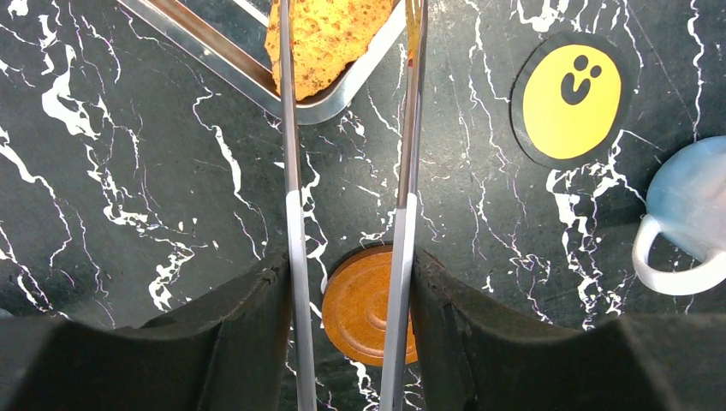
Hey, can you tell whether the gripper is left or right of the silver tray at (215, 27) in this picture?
Right
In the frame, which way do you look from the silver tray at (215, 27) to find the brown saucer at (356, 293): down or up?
Down
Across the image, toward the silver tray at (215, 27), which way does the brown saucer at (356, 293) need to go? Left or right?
Left
